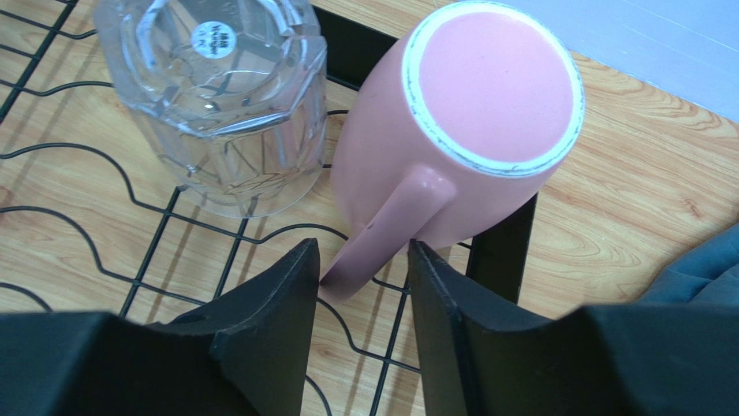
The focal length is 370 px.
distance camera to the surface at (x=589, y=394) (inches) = 1.3
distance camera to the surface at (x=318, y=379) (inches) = 7.9
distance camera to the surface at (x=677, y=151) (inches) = 11.1
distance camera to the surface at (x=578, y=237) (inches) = 9.9
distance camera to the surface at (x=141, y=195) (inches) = 8.1
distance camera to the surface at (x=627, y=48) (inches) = 10.6
